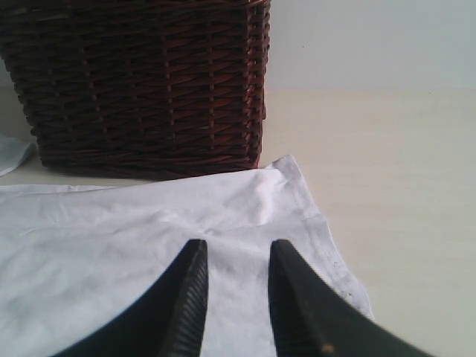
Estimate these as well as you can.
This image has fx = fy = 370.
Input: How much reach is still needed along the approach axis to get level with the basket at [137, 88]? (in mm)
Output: 289
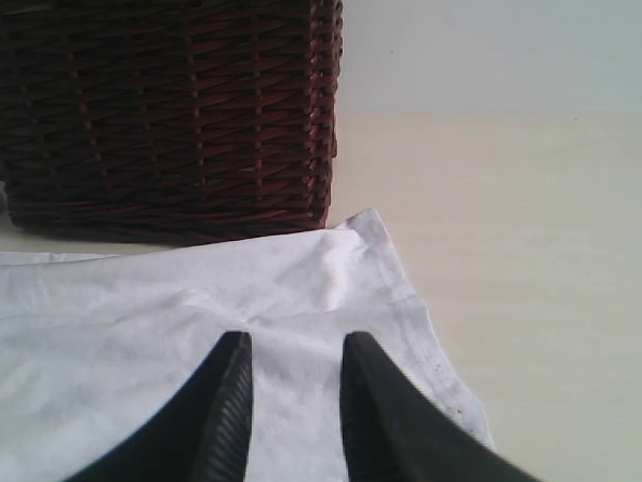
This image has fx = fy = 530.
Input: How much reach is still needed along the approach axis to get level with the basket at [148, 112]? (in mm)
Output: 290
